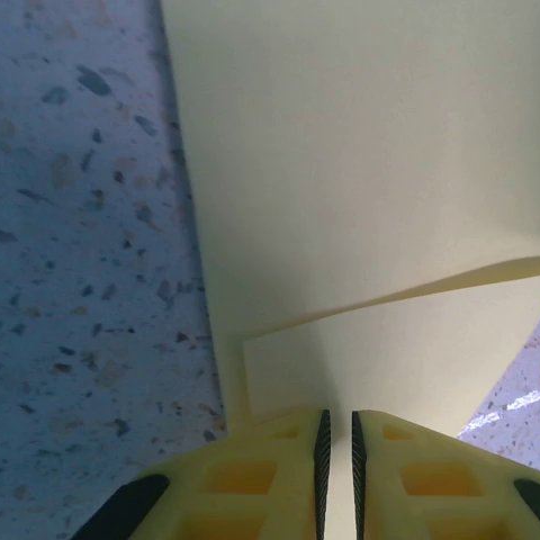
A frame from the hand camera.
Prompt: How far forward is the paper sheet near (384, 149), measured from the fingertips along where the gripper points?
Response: Something like 27 mm.

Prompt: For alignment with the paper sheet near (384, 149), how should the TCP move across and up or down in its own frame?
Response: Move the gripper 9 mm right and 53 mm up.

